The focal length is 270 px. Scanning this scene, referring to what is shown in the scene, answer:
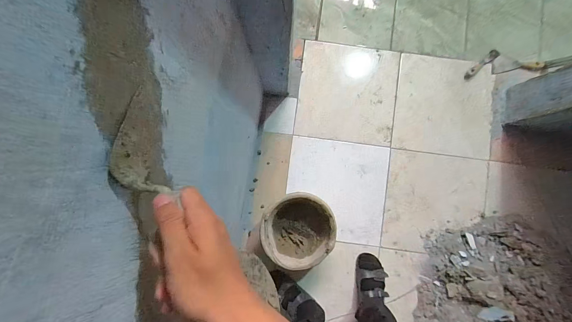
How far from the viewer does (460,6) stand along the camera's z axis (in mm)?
1151

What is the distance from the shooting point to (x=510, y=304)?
3.297 ft

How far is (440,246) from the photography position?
1096 mm

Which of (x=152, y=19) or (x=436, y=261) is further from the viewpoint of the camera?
(x=436, y=261)

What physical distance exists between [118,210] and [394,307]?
113.0 centimetres

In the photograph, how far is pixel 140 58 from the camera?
274 millimetres

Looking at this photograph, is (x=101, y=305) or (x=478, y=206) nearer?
(x=101, y=305)

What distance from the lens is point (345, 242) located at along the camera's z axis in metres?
1.104

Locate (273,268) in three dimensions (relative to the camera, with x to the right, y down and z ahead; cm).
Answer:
(-4.7, 41.9, 105.3)

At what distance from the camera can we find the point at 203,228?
0.244 meters

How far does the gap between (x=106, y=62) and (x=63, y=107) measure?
57mm

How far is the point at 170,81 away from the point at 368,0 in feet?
3.688

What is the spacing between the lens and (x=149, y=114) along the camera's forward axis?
30.4 centimetres

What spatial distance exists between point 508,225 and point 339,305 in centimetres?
74.0

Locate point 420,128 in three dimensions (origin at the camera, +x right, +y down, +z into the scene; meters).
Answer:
(0.558, -0.136, 1.118)

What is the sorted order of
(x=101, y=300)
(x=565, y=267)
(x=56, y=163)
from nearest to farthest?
(x=56, y=163)
(x=101, y=300)
(x=565, y=267)

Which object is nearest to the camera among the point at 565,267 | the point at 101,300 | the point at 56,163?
the point at 56,163

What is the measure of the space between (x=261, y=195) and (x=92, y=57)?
924 mm

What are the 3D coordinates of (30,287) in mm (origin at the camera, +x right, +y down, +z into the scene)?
(-185, 91, 196)

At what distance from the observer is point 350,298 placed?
1.080 meters

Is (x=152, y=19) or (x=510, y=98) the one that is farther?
(x=510, y=98)

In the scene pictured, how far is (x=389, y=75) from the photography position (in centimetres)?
114.1

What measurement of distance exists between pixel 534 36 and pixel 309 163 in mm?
1077
